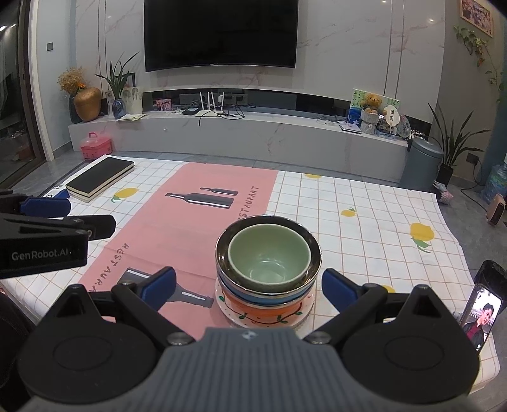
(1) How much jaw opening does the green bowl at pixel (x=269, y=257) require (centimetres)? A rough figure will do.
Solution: Roughly 10 centimetres.
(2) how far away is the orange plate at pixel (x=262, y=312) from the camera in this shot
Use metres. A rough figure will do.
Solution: Roughly 0.26 metres.
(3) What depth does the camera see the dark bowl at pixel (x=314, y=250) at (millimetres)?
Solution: Roughly 278 millimetres.
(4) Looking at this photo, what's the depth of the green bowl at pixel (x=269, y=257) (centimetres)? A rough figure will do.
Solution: Roughly 31 centimetres.
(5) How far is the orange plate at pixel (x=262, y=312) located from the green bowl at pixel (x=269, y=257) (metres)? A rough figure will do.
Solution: Roughly 0.08 metres.
